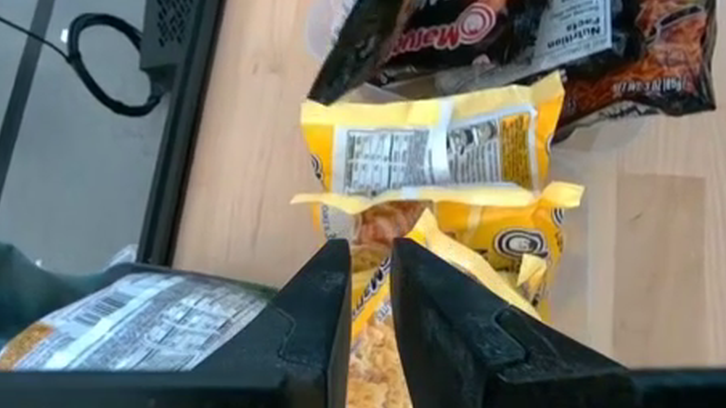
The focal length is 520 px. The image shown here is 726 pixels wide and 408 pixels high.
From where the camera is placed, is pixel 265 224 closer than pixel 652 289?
No

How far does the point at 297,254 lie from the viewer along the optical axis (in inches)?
14.43

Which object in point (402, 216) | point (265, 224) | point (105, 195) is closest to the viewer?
point (402, 216)

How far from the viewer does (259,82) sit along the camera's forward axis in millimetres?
398

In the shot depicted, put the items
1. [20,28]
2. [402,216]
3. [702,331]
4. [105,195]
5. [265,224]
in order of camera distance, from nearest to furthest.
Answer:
[402,216], [702,331], [265,224], [105,195], [20,28]

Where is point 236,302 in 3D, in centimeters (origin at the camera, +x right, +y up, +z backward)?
(-6.6, -5.1, -27.0)

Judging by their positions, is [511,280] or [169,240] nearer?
[511,280]

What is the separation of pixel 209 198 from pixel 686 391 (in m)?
0.378

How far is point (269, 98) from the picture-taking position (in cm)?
39.3

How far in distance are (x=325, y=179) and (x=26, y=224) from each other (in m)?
1.490

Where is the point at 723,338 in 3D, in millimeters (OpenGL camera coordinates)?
(201, -75, -307)

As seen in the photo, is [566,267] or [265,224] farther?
[265,224]

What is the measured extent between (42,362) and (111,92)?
4.443ft

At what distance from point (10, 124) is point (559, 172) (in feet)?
5.477

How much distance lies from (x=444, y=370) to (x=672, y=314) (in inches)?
11.53

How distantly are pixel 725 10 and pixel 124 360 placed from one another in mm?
400

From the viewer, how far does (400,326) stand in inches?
3.89

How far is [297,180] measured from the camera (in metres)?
0.377

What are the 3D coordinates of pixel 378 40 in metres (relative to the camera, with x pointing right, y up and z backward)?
(0.008, 0.092, -0.289)

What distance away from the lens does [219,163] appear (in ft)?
1.287

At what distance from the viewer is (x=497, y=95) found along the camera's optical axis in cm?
24.0

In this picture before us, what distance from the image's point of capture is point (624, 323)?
1.043ft

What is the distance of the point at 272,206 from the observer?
0.377m
